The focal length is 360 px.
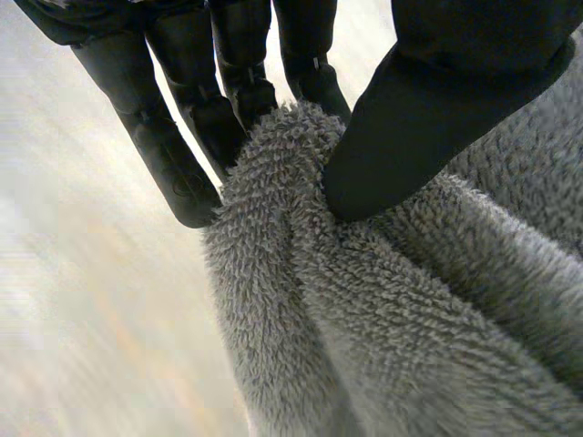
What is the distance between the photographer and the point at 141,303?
0.54m

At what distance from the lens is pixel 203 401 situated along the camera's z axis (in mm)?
492

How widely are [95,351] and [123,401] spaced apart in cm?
8.5

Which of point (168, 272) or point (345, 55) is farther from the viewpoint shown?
point (345, 55)

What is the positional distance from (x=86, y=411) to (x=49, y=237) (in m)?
0.28

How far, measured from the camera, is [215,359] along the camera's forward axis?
0.51m

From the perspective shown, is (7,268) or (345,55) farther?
(345,55)

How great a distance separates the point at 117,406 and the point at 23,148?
480 millimetres

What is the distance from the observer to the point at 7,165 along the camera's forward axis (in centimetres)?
62.6

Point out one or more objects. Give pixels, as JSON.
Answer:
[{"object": "towel", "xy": [383, 320]}]

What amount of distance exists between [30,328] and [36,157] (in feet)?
0.98

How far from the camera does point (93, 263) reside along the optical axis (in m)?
0.57

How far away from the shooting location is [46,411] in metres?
0.49

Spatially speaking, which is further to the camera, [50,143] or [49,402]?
[50,143]

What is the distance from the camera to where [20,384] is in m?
0.51

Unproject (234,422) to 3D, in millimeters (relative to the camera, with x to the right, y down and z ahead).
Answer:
(-78, 273, 481)

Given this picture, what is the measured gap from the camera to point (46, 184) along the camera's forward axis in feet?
2.02

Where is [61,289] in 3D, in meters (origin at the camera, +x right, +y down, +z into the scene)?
(-0.362, 0.106, 0.556)
